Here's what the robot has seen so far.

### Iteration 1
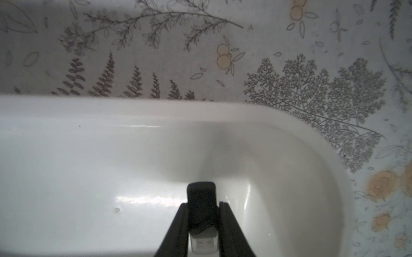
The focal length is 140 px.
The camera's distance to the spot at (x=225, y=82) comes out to 4.3 inches.

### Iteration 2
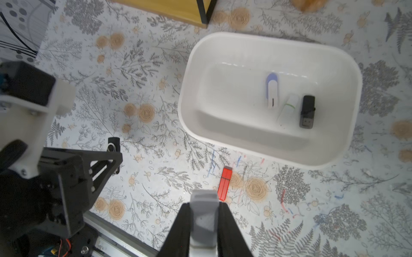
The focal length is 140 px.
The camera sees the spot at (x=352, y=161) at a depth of 9.6 inches.

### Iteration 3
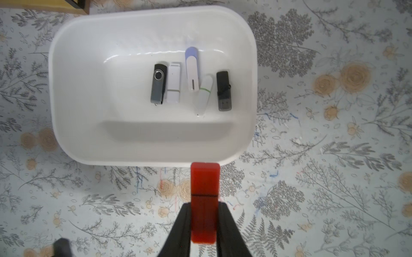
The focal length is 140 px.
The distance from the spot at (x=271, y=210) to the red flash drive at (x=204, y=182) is 7.9 inches.
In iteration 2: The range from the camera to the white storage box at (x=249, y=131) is 10.7 inches.
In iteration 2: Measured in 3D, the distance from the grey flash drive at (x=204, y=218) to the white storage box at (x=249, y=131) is 8.3 inches.
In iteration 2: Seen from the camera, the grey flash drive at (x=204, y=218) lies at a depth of 3.3 inches.
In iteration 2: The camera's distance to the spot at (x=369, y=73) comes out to 9.8 inches.
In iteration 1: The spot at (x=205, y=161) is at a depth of 4.4 inches.
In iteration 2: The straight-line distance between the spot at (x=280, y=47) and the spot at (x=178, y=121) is 8.4 inches.
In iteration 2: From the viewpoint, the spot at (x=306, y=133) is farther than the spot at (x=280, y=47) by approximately 1.4 inches.
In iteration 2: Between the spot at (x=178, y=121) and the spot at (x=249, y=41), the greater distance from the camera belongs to the spot at (x=178, y=121).
